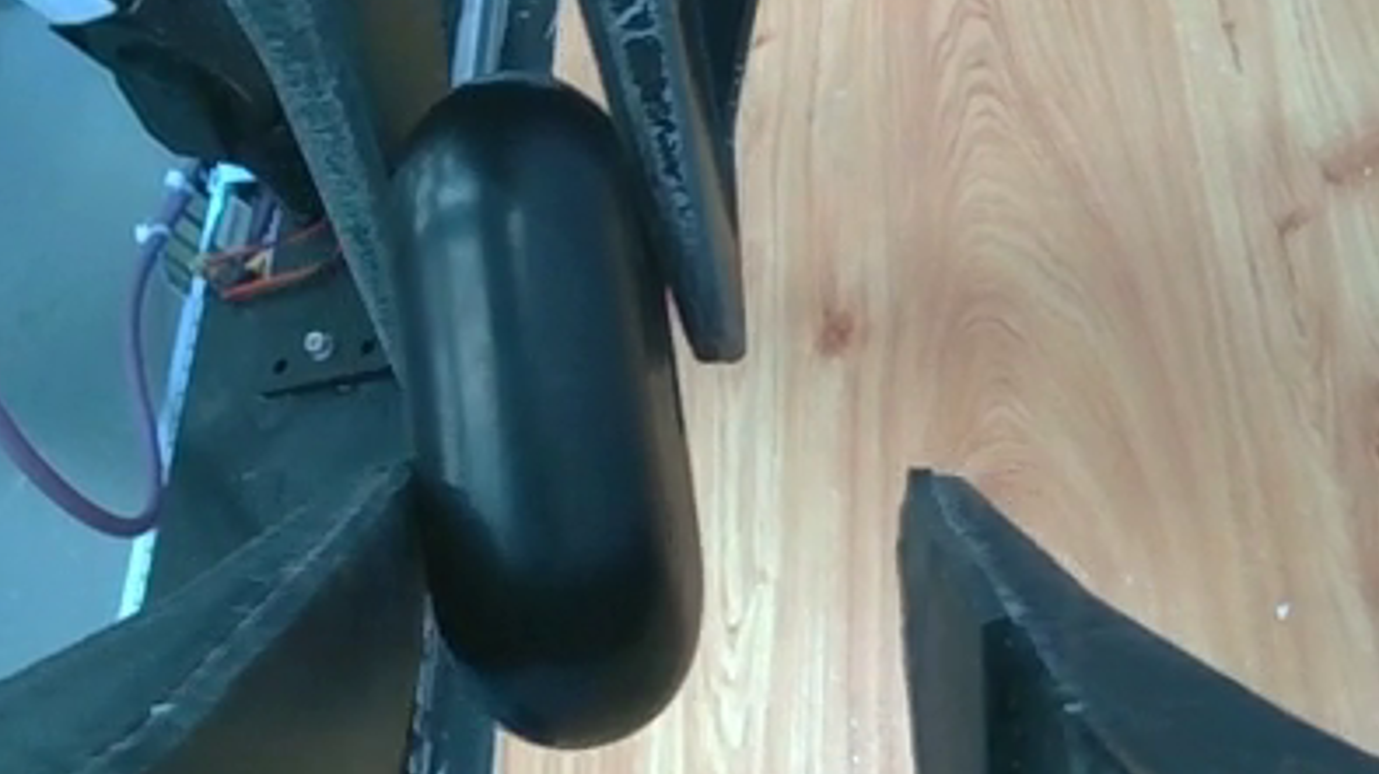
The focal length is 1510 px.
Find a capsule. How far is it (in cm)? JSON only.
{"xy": [558, 495], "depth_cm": 13.3}
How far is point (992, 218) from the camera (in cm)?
48.3
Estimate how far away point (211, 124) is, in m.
0.526
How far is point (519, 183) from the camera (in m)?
0.138
